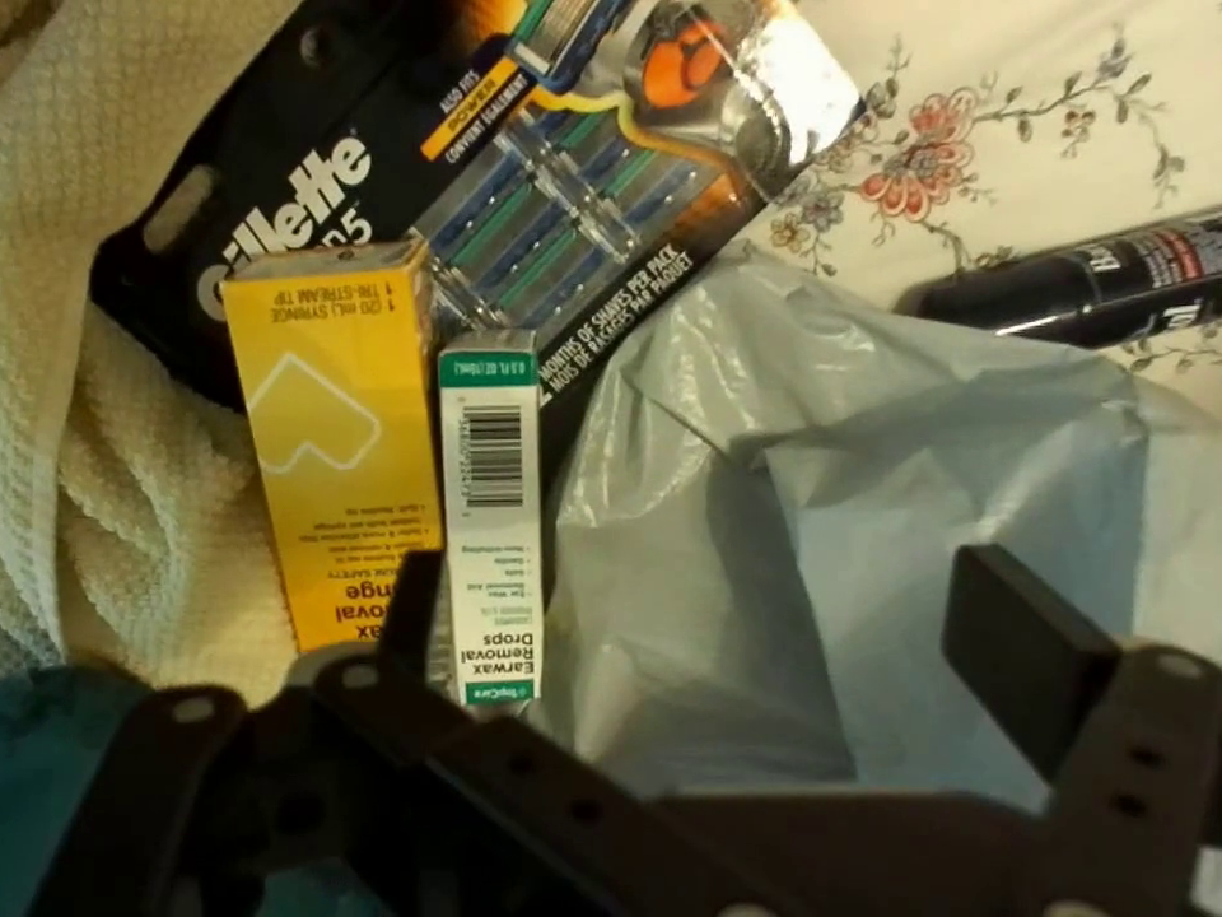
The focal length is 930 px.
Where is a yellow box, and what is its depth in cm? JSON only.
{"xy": [326, 307], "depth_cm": 23.7}
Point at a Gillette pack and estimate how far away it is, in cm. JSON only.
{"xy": [564, 135], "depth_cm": 26.6}
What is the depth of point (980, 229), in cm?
30.5
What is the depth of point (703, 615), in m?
0.28
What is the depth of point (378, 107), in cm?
26.2
